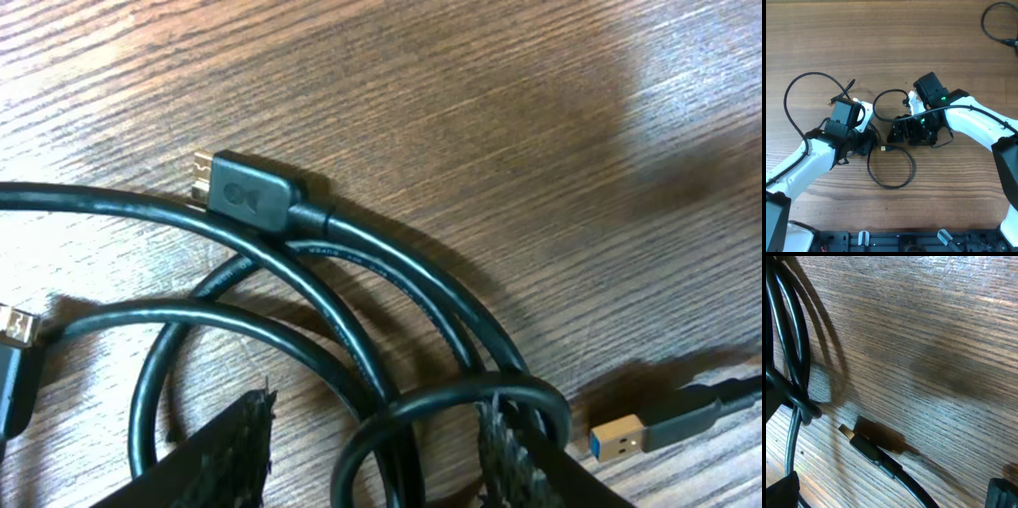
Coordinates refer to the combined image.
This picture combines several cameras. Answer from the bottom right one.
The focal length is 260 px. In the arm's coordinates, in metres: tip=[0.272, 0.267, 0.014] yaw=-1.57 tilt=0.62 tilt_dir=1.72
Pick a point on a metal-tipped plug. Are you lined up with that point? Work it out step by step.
Metal-tipped plug: pixel (871, 444)
Going straight down, the gripper lands at: (931, 450)
Gap right in the image ≈ -0.032 m
Gap up in the image ≈ -0.011 m (measured in the arm's xy plane; from this camera angle, the point appears above the landing spot)
Image right, in the arm's axes = (cos(yaw), sin(yaw)) = (cos(-1.57), sin(-1.57)) = (0.001, -1.000)
Image up, in the arm's axes = (-sin(yaw), cos(yaw)) = (1.000, 0.001)
Move = gap right * image right + gap up * image up = -0.032 * (0.001, -1.000) + (-0.011) * (1.000, 0.001) = (-0.011, 0.032) m
Goal = tip + move = (0.272, 0.267) + (-0.011, 0.032) = (0.261, 0.299) m
Length of the move = sqrt((-0.011)^2 + 0.032^2) = 0.034 m
Lined up (within 0.02 m)? 0.034 >= 0.02, so no
